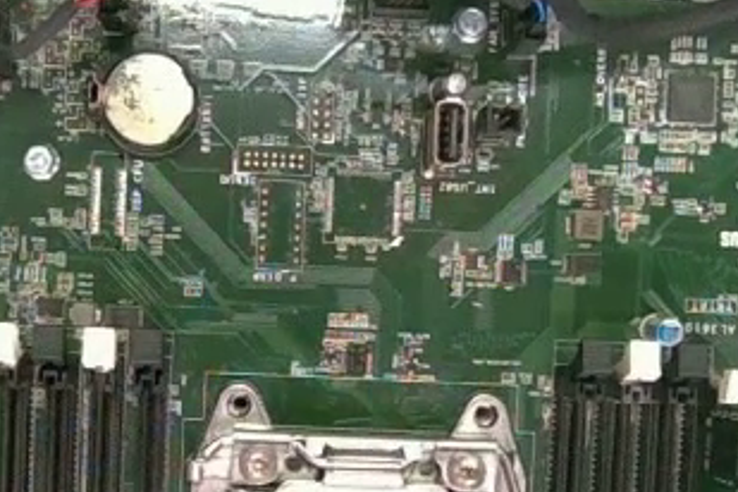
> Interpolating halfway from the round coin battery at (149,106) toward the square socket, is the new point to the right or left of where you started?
right
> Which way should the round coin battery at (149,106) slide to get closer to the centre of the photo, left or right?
right
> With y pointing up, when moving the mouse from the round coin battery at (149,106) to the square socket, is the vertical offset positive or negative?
negative
